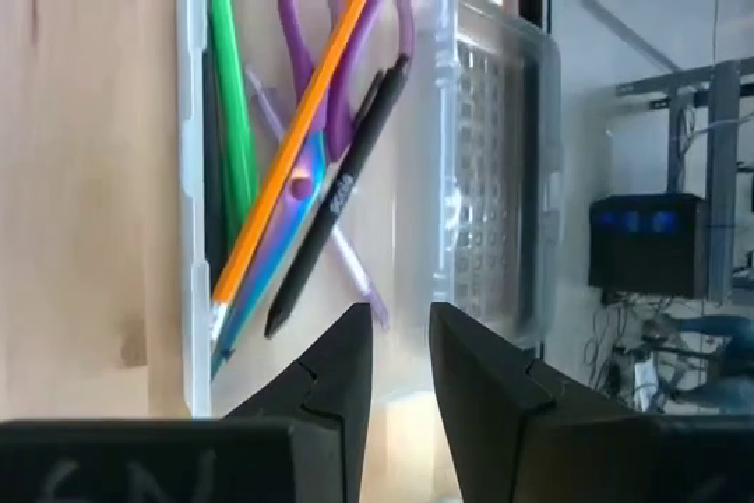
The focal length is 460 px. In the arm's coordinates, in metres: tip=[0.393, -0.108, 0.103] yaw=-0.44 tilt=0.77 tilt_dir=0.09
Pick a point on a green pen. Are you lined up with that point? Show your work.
Green pen: pixel (240, 176)
Going straight down, the gripper lands at: (245, 296)
Offset right in the image ~ 0.000 m
Offset up in the image ~ 0.047 m
Image right, in the arm's axes = (cos(yaw), sin(yaw)) = (cos(-0.44), sin(-0.44)) = (0.905, -0.426)
Image up, in the arm's axes = (-sin(yaw), cos(yaw)) = (0.426, 0.905)
Move = offset right * image right + offset up * image up = 0.000 * (0.905, -0.426) + 0.047 * (0.426, 0.905) = (0.020, 0.043) m
New position = tip + move = (0.393, -0.108) + (0.020, 0.043) = (0.413, -0.065) m
Distance to move = sqrt(0.020**2 + 0.043**2) = 0.047 m
Lined up (within 0.02 m)? 0.047 >= 0.02, so no
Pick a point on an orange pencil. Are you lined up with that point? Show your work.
Orange pencil: pixel (281, 166)
Going straight down, the gripper lands at: (245, 296)
Offset right in the image ~ 0.013 m
Offset up in the image ~ 0.052 m
Image right, in the arm's axes = (cos(yaw), sin(yaw)) = (cos(-0.44), sin(-0.44)) = (0.905, -0.426)
Image up, in the arm's axes = (-sin(yaw), cos(yaw)) = (0.426, 0.905)
Move = offset right * image right + offset up * image up = 0.013 * (0.905, -0.426) + 0.052 * (0.426, 0.905) = (0.034, 0.042) m
New position = tip + move = (0.393, -0.108) + (0.034, 0.042) = (0.427, -0.066) m
Distance to move = sqrt(0.034**2 + 0.042**2) = 0.054 m
Lined up (within 0.02 m)? 0.054 >= 0.02, so no
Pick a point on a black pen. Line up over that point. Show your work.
Black pen: pixel (390, 88)
Going straight down, the gripper lands at: (245, 296)
Offset right in the image ~ 0.067 m
Offset up in the image ~ 0.095 m
Image right, in the arm's axes = (cos(yaw), sin(yaw)) = (cos(-0.44), sin(-0.44)) = (0.905, -0.426)
Image up, in the arm's axes = (-sin(yaw), cos(yaw)) = (0.426, 0.905)
Move = offset right * image right + offset up * image up = 0.067 * (0.905, -0.426) + 0.095 * (0.426, 0.905) = (0.101, 0.057) m
New position = tip + move = (0.393, -0.108) + (0.101, 0.057) = (0.494, -0.051) m
Distance to move = sqrt(0.101**2 + 0.057**2) = 0.116 m
Lined up before the move (within 0.02 m)? 0.116 >= 0.02, so no
